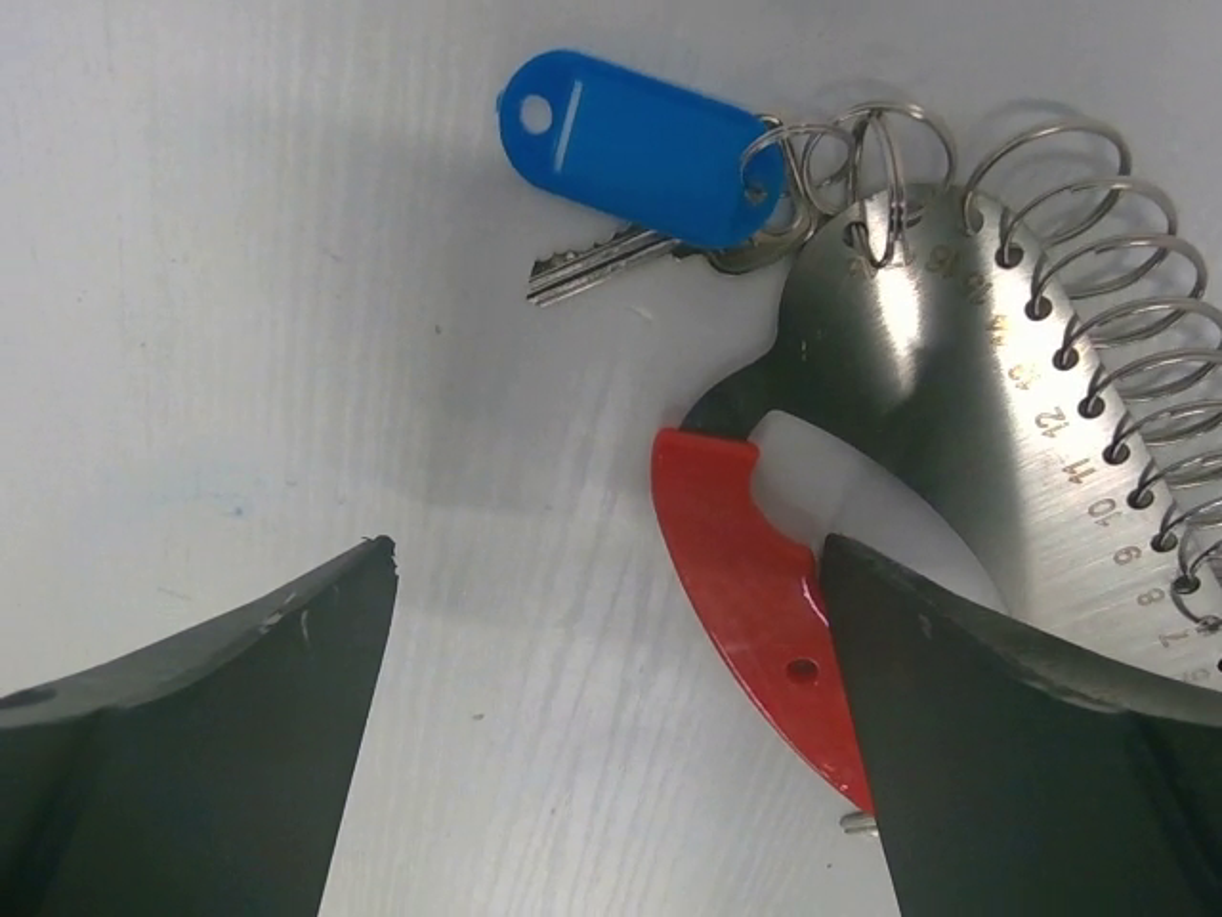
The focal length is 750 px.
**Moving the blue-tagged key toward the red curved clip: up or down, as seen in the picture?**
Down

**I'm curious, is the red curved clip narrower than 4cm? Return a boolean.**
True

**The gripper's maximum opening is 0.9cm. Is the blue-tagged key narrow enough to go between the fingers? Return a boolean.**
False

